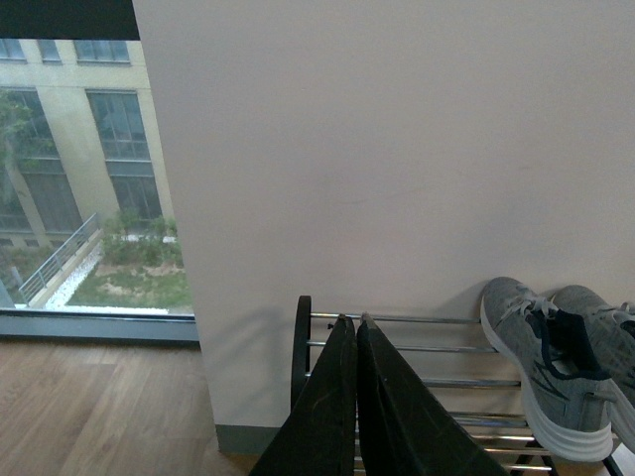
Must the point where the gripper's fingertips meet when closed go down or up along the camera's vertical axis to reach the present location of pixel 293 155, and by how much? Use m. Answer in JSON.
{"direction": "up", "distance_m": 0.137}

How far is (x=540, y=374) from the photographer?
1.416ft

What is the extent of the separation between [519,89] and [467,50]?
0.082 metres

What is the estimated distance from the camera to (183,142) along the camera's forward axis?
519 mm

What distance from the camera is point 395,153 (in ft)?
1.713

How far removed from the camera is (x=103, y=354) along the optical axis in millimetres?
1295

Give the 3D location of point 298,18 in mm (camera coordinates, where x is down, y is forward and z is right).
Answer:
(-249, 437, -21)

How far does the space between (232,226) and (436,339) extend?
1.276ft

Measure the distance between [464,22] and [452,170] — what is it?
0.175m

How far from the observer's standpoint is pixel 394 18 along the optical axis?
43.6 centimetres

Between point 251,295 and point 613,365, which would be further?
point 251,295

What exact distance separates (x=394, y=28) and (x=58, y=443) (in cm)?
122.1

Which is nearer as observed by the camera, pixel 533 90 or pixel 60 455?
pixel 533 90

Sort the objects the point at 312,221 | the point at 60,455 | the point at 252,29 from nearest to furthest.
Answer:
the point at 252,29 < the point at 312,221 < the point at 60,455

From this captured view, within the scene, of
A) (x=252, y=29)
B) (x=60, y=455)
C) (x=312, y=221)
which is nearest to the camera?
(x=252, y=29)

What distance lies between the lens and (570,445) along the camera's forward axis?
41.7 cm

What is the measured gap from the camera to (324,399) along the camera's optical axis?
0.069 meters

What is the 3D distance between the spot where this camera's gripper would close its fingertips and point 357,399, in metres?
0.021

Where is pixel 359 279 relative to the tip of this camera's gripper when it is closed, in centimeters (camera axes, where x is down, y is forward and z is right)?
(3.6, 51.6, 5.7)

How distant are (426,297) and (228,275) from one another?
31.4 centimetres

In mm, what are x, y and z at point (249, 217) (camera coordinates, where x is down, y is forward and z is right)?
(-36, 573, -98)

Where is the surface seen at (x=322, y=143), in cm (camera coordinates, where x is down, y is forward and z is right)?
(-12.9, 51.5, 0.7)

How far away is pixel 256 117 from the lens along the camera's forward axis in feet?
1.636

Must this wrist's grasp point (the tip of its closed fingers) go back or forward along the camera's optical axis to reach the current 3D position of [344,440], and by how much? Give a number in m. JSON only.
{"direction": "back", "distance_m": 0.041}

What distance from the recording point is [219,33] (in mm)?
448

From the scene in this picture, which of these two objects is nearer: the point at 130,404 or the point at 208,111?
the point at 208,111

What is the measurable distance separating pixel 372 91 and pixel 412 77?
0.162ft
